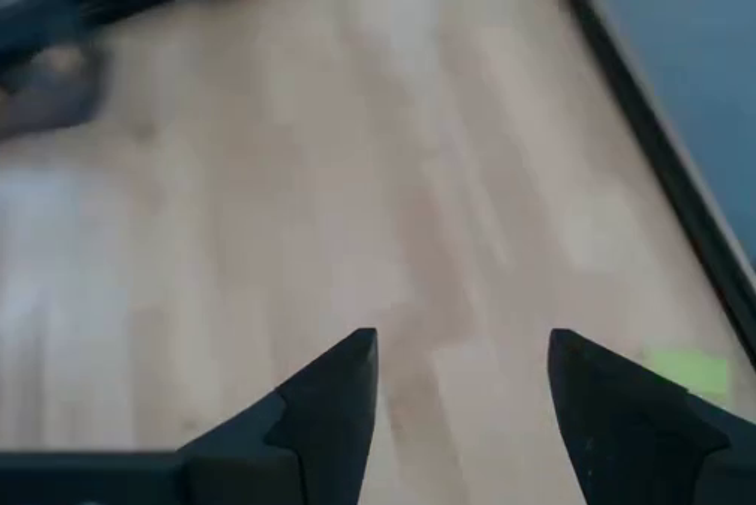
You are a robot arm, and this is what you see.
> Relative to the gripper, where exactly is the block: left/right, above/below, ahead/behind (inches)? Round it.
8 to the right; 6 down; 9 forward
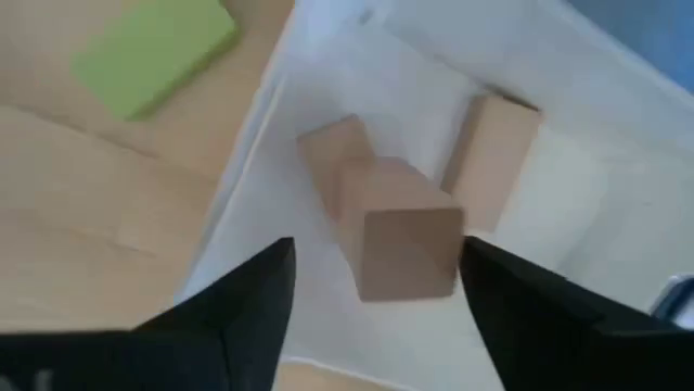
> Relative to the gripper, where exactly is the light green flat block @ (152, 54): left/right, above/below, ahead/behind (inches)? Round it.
3 to the left; 2 up; 2 forward
